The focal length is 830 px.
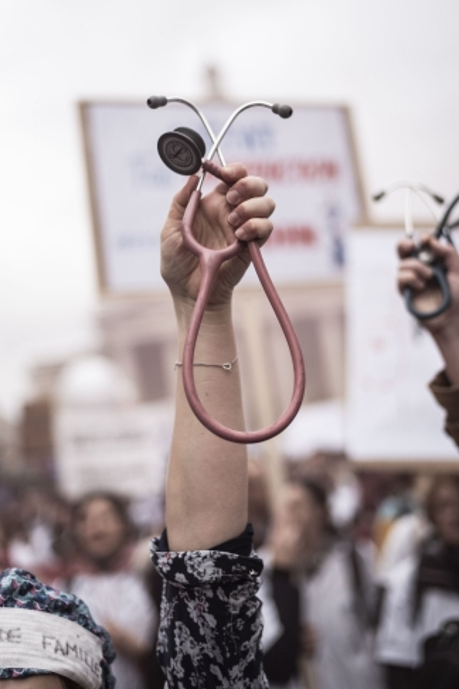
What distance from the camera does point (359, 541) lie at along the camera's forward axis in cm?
564

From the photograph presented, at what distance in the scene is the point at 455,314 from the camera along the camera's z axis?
4.99 ft

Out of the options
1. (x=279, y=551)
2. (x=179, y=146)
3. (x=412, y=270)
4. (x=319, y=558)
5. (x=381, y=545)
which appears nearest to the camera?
(x=179, y=146)

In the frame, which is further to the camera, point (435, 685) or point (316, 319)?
point (316, 319)

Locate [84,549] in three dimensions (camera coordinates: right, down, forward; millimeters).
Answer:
(-629, 889, 3613)

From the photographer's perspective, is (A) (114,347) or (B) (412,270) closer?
(B) (412,270)

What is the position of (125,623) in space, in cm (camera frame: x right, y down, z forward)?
(-39, 106, 317)

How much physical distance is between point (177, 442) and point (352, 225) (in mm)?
1695

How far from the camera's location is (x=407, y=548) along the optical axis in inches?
162

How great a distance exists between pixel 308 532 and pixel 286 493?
19 cm

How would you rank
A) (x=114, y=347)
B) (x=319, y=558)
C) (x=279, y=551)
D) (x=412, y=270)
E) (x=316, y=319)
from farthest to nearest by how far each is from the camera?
(x=114, y=347)
(x=316, y=319)
(x=319, y=558)
(x=279, y=551)
(x=412, y=270)

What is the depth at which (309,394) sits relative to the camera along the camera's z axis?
90.1ft

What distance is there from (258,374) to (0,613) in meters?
2.56

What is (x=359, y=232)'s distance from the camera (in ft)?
8.87

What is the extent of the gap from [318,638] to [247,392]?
67.2 feet

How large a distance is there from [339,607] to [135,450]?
11.8 feet

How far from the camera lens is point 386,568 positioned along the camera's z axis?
168 inches

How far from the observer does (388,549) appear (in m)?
4.37

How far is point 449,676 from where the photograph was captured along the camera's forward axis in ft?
5.13

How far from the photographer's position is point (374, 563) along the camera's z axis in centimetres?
495

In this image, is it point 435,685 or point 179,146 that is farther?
point 435,685

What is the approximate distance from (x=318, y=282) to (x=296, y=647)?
154 cm

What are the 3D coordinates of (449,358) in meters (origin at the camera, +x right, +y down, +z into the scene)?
(0.40, 0.03, 1.50)
